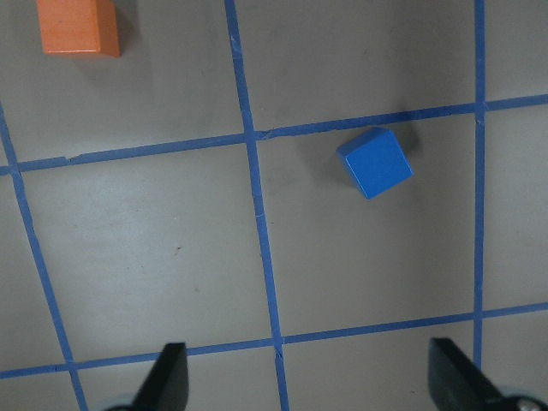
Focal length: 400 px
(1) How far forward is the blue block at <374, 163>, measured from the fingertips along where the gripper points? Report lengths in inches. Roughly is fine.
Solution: about 8 inches
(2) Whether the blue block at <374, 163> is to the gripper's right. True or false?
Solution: true
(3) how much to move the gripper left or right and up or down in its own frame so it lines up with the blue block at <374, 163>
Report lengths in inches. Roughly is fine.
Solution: right: 3 inches, then up: 3 inches
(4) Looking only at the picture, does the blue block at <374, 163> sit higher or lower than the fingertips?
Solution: higher
